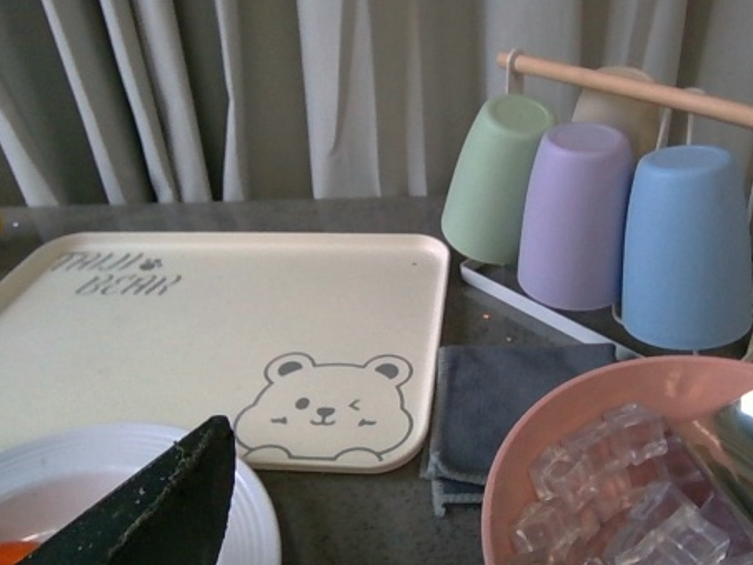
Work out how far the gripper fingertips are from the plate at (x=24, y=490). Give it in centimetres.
about 35.9 cm
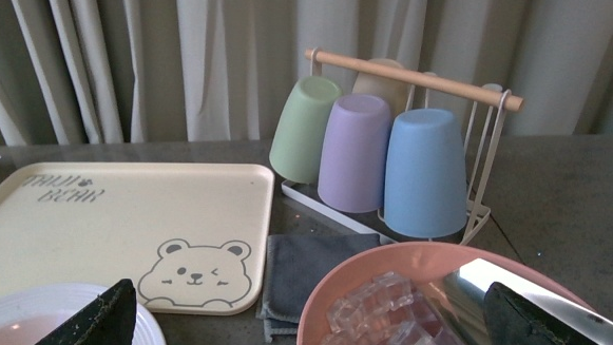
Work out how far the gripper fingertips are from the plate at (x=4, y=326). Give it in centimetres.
about 35.9 cm
